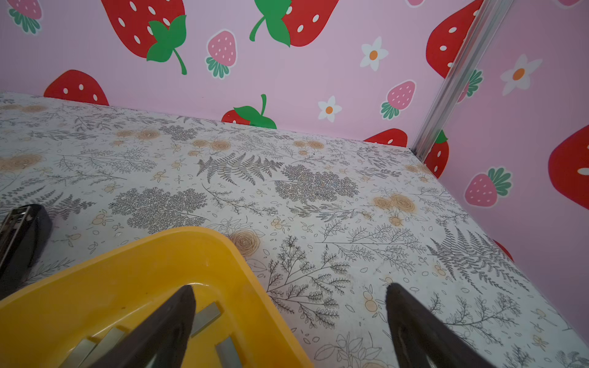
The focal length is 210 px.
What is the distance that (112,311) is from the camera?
17.2 cm

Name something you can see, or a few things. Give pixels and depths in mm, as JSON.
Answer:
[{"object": "yellow plastic tray", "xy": [191, 231], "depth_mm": 181}]

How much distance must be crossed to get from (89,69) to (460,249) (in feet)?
2.728

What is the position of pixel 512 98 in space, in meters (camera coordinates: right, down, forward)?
(0.404, -0.137, 0.375)

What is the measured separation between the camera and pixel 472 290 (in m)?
0.249

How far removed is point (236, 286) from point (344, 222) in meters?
0.186

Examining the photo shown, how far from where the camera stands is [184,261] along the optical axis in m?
0.191

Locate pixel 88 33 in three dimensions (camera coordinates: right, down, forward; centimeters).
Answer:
(-45.0, -30.3, 45.8)

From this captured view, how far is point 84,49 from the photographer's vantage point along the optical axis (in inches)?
18.65

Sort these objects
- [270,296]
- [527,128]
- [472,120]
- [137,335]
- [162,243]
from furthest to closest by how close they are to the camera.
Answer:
[472,120] > [527,128] > [270,296] > [162,243] > [137,335]

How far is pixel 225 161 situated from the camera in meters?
0.389

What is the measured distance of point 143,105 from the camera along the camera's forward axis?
54.0cm

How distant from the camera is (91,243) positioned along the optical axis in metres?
0.230

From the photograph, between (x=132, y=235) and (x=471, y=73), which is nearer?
(x=132, y=235)

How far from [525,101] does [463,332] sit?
1.252 ft

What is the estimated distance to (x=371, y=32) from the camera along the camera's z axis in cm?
45.4

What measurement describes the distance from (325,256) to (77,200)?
33.3 cm

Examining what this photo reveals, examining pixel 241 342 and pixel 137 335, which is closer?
pixel 137 335
